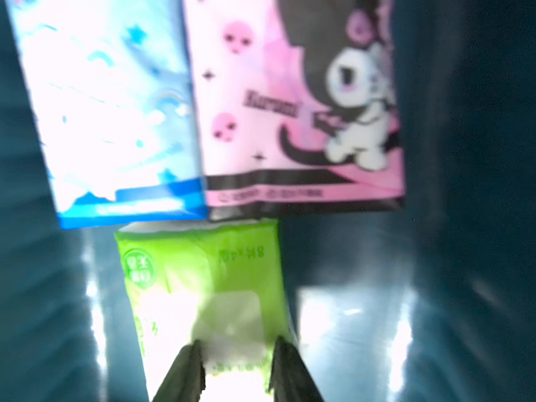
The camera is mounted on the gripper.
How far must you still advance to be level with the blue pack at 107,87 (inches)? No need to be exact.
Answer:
Around 1 in to go.
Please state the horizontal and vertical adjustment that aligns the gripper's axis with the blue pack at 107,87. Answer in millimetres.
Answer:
The sideways and vertical offset from the gripper's axis to the blue pack at 107,87 is 37 mm left and 73 mm up.
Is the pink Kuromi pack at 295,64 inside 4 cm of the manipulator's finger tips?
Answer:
No
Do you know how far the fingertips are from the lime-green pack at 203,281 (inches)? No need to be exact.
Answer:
I estimate 1 in.
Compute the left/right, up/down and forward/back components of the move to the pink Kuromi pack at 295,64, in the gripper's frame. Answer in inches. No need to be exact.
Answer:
Move 1 in right, 3 in up and 1 in forward.
